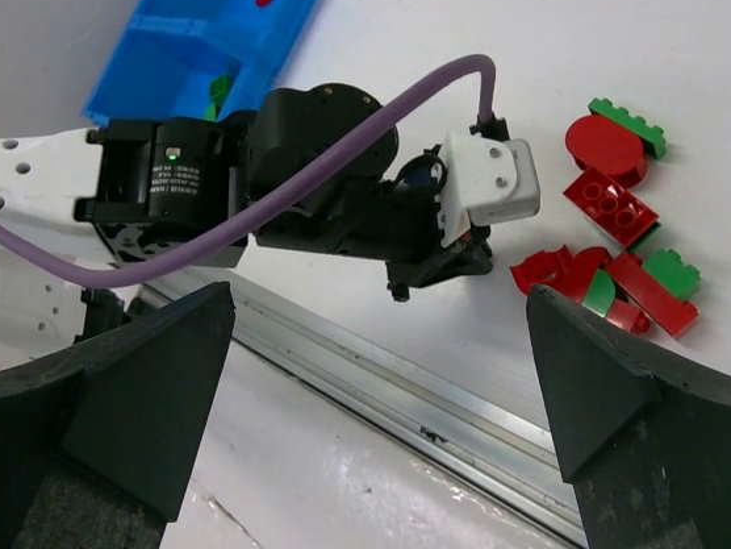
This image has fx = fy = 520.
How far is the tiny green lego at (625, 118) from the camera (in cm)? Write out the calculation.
Actual size ≈ 6.6 cm
Edge pixels: (597, 98), (666, 149)
Size in pixels = √((666 - 597)² + (149 - 98)²) = 86 px
Distance = focal length × actual size / size in pixels = 520 × 6.6 / 86 = 39.9 cm
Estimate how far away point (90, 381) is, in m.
0.08
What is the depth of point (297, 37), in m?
0.69
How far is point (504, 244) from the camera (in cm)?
44.8
